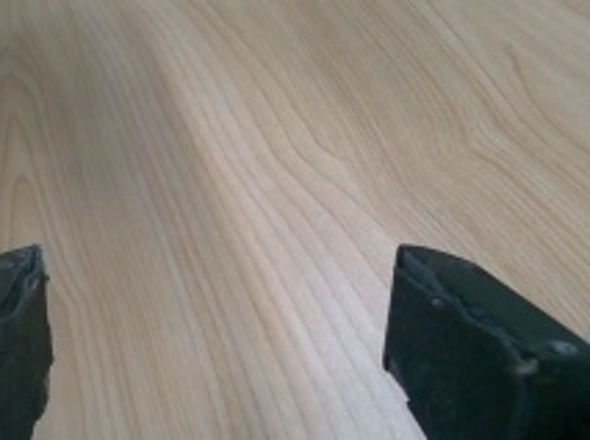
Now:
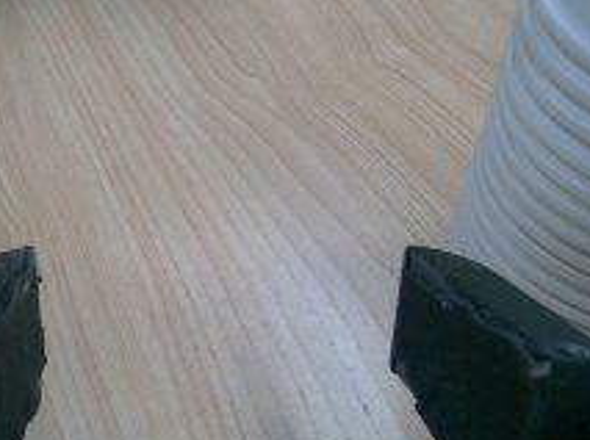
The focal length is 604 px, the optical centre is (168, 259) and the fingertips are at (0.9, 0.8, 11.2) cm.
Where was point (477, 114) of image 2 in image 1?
[587, 222]
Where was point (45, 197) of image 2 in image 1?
[108, 275]
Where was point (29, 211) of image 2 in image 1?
[90, 289]
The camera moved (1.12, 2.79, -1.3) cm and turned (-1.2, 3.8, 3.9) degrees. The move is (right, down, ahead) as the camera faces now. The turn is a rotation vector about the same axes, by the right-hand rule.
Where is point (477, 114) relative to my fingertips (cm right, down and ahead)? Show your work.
Same point in image 1: (587, 222)
Lens distortion: small
Without the rotation = (587, 222) rotated by (1.2, -3.8, -3.9) degrees = (527, 185)
Disparity in y = 185 - 114 = 71 px
Pixels from centre = 185 - 259 = -74 px
Depth = (focal length * move down - pixels from centre * move ahead) / disparity = (604 * 2.79 - (-74) * (-1.3)) / 71 = (1685.16 - 96.2) / 71 = 1588.96 / 71 = 22.4 cm
Right of the camera = (x - centre x) * depth / focal length = (477 - 168) * 22.4 / 604 = 11.5 cm
Down from the camera = (y - centre y) * depth / focal length = (114 - 259) * 22.4 / 604 = -5.4 cm
Offset = (right, down, depth) - fingertips = (11.5, -5.4, 22.4) - (0.9, 0.8, 11.2) = (10.6, -6.2, 11.2) cm
Would the fingertips close on that exact spot? no
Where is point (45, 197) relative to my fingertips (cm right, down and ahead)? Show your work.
Same point in image 1: (108, 275)
Lens distortion: small
Without the rotation = (108, 275) rotated by (1.2, -3.8, -3.9) degrees = (68, 268)
Disparity in y = 268 - 197 = 71 px
Pixels from centre = 268 - 259 = 9 px
Depth = (focal length * move down - pixels from centre * move ahead) / disparity = (604 * 2.79 - 9 * (-1.3)) / 71 = (1685.16 - (-11.7)) / 71 = 1696.86 / 71 = 23.9 cm
Right of the camera = (x - centre x) * depth / focal length = (45 - 168) * 23.9 / 604 = -4.9 cm
Down from the camera = (y - centre y) * depth / focal length = (197 - 259) * 23.9 / 604 = -2.5 cm
Offset = (right, down, depth) - fingertips = (-4.9, -2.5, 23.9) - (0.9, 0.8, 11.2) = (-5.8, -3.3, 12.7) cm
Would the fingertips close on that exact spot? no
